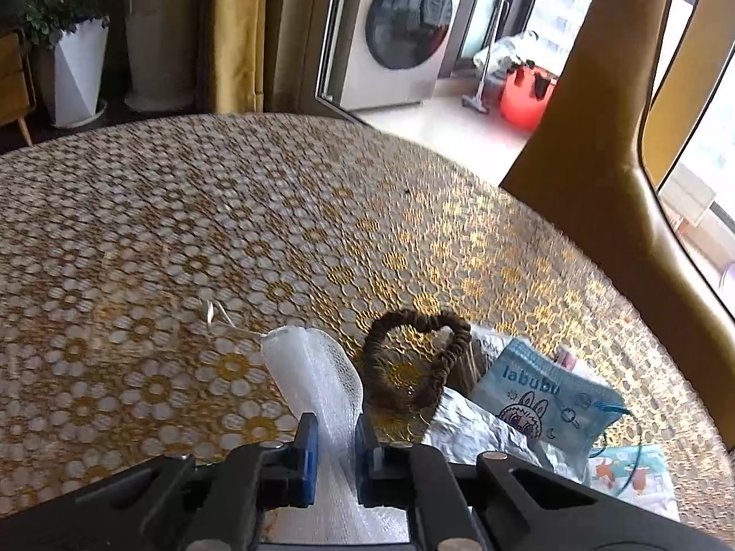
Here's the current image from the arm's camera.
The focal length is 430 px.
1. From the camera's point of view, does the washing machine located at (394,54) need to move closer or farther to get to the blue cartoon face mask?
Closer
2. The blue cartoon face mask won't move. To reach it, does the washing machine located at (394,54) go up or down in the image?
Down
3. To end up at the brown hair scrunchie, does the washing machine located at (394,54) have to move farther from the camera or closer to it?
Closer
